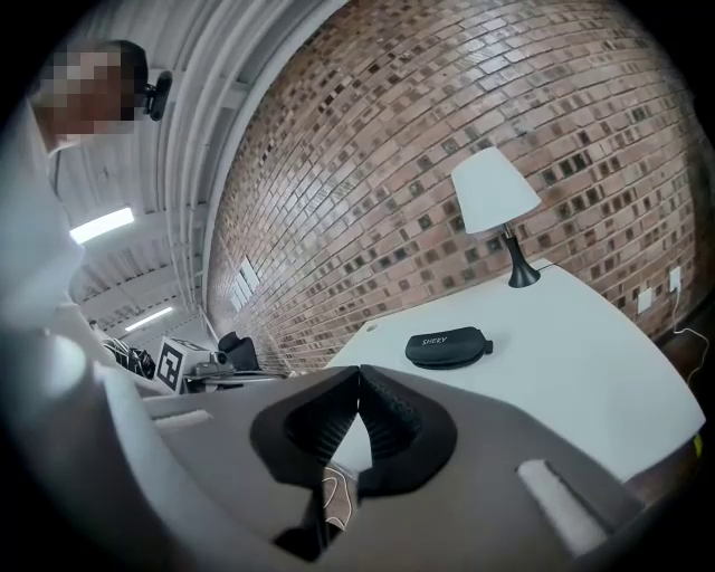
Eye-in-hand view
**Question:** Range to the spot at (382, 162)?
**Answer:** roughly 562mm

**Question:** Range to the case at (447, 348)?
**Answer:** roughly 278mm

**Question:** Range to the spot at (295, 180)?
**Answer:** roughly 794mm

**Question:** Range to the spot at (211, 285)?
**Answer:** roughly 2605mm

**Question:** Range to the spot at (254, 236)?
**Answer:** roughly 1180mm

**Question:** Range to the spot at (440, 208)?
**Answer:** roughly 526mm

